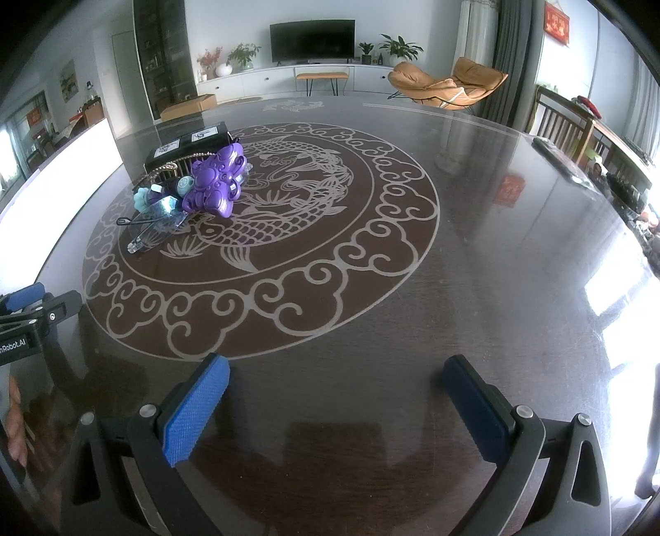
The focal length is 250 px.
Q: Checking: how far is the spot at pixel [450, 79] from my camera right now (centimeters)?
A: 113.2 centimeters
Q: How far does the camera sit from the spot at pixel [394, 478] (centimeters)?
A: 8.0 centimeters
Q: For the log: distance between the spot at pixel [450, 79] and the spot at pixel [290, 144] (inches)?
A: 66.3 inches
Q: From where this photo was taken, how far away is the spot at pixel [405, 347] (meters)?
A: 0.116 meters
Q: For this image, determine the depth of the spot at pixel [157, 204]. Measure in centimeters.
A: 15.5 centimeters
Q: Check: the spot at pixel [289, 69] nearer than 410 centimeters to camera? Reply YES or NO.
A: YES
